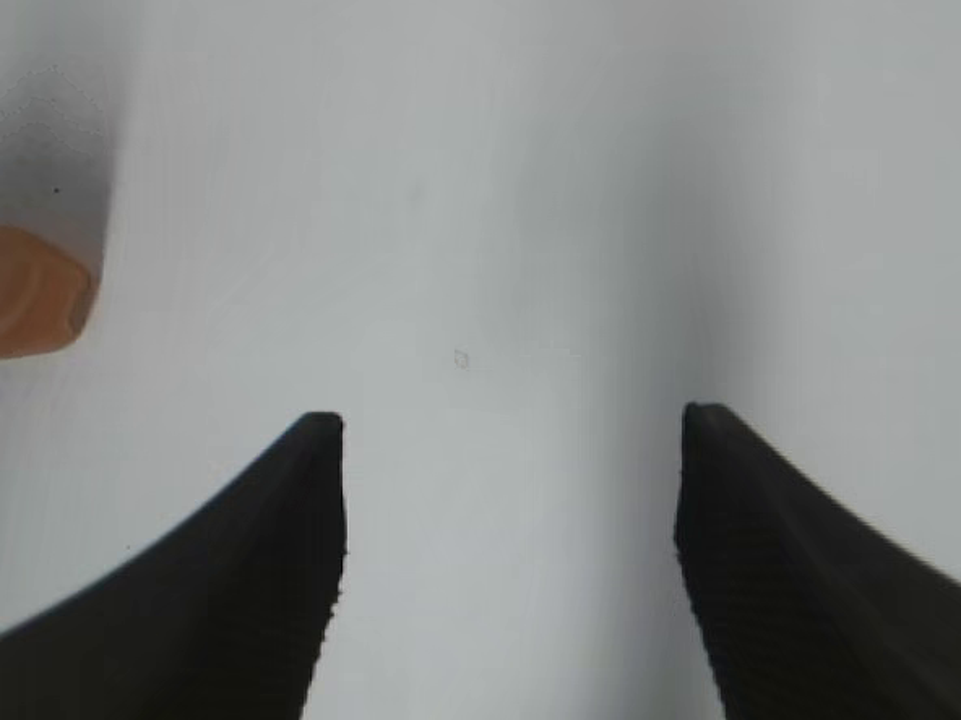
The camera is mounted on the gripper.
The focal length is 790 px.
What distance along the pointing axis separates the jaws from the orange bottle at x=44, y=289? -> Moving straight along its axis, the tool tip reaches the level of the orange bottle at x=44, y=289 after 20.6 centimetres.
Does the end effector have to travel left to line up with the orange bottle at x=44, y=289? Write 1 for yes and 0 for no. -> 1
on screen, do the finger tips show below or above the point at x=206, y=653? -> The finger tips appear above the point at x=206, y=653 in the photo.
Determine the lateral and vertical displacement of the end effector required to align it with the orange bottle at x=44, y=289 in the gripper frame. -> In gripper coordinates, pointing the fingers straight at the orange bottle at x=44, y=289 calls for a shift of 18.9 centimetres to the left and 5.8 centimetres down.
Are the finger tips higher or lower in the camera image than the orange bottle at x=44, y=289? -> The finger tips are lower in the camera image.
